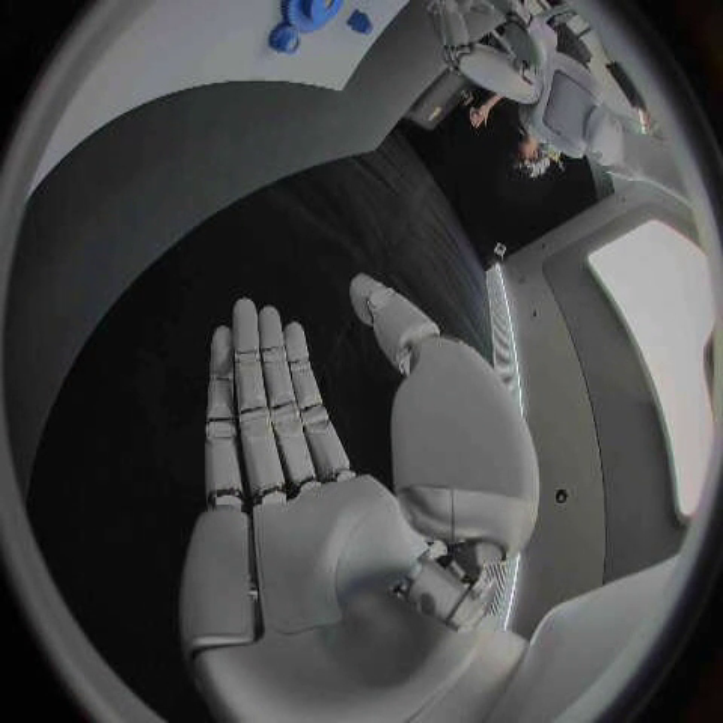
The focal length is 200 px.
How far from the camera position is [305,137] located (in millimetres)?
249

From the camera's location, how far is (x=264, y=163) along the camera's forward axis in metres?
0.224

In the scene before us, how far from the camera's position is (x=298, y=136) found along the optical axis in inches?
9.20

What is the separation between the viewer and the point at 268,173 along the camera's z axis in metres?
0.255

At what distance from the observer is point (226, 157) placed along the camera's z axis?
0.511 ft
